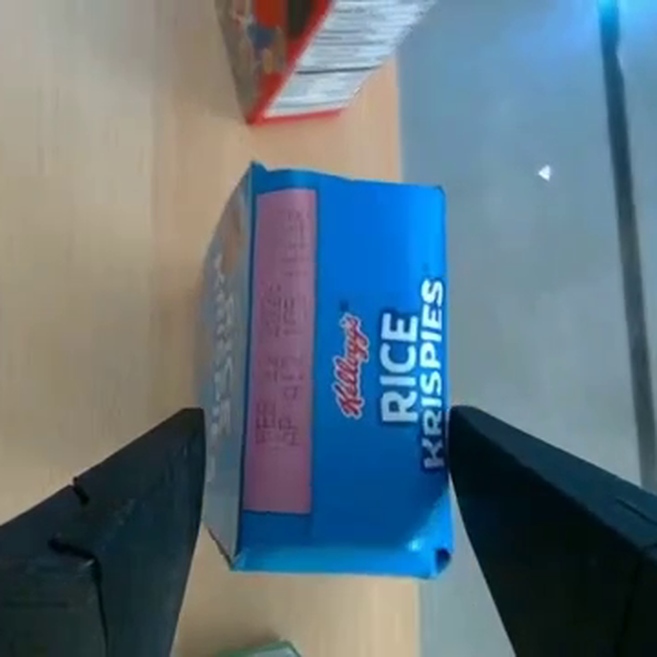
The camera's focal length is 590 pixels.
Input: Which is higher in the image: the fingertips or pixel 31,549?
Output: The fingertips
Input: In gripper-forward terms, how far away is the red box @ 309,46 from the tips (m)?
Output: Approx. 0.110m
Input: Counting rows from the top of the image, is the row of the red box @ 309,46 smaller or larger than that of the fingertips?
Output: Smaller
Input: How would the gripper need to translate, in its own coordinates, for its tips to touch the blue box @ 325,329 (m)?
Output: Left by 0.003m, up by 0.020m, back by 0.001m
